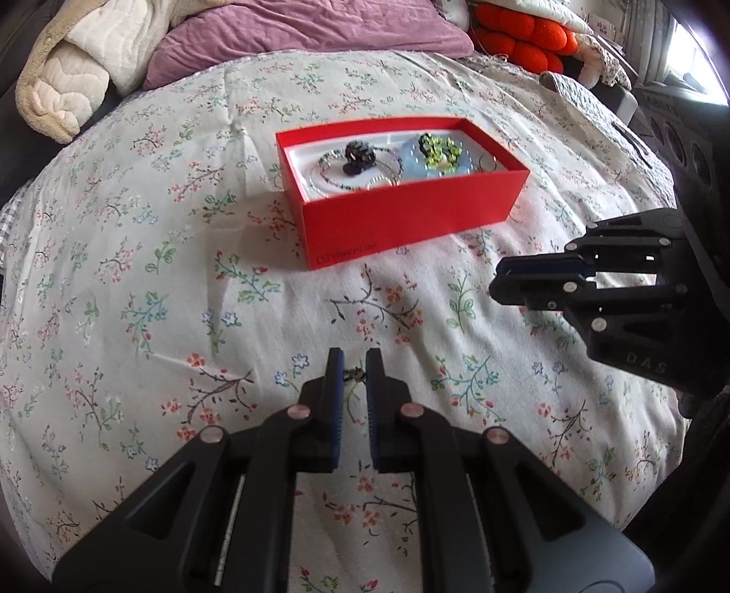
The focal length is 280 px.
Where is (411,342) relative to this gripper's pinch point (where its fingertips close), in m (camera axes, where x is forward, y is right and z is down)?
(0.028, 0.034, -0.003)

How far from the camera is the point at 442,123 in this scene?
217 millimetres

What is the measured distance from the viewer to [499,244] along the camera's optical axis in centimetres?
19.8

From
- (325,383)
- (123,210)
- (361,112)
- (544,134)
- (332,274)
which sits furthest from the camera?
(544,134)

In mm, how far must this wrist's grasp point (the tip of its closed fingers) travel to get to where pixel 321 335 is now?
31

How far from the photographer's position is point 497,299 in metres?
0.143

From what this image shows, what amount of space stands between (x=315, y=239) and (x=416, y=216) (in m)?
0.067

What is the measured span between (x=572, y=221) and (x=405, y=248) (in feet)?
0.649

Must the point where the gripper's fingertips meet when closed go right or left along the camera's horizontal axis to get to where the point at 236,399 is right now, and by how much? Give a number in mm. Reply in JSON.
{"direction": "left", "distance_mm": 62}

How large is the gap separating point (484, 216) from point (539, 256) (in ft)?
0.265

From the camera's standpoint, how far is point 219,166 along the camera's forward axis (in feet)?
0.759

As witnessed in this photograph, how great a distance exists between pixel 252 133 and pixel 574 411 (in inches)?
15.03

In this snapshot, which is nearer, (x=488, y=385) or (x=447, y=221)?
(x=488, y=385)

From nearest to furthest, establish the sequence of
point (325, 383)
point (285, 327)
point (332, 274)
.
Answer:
point (325, 383) → point (285, 327) → point (332, 274)

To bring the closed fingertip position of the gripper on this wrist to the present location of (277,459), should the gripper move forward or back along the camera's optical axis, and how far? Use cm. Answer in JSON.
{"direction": "back", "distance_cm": 7.2}

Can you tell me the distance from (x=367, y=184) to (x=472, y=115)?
0.910ft

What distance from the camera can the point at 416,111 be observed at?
1.006 feet

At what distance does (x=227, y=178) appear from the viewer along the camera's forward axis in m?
0.224

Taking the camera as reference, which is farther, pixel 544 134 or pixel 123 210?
pixel 544 134

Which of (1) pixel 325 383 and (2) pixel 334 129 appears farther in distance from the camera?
(2) pixel 334 129

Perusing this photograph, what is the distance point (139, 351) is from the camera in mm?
139

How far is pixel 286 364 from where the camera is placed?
14.5 cm

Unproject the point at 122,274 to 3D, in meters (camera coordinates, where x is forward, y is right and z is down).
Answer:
(0.168, -0.184, -0.010)

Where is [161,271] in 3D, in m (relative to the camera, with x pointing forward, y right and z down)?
(0.169, -0.139, -0.011)

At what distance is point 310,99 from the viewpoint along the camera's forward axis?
0.296 metres

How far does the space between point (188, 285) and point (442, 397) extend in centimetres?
17.2

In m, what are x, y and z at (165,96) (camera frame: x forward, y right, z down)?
(0.287, -0.293, -0.296)
